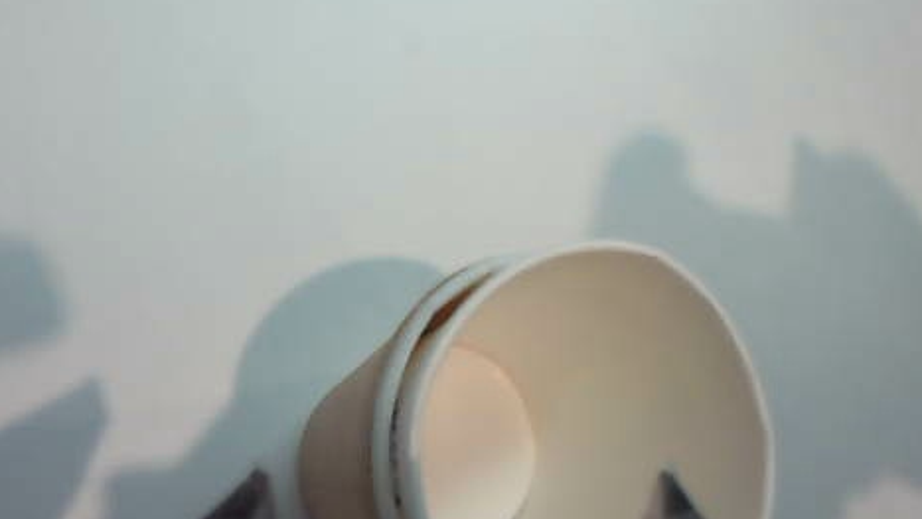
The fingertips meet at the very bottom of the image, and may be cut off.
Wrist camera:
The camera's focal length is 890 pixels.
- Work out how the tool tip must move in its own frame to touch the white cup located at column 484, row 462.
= 1.0 centimetres left, 12.9 centimetres down and 12.1 centimetres forward.
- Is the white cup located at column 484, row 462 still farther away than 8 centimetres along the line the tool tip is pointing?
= Yep.
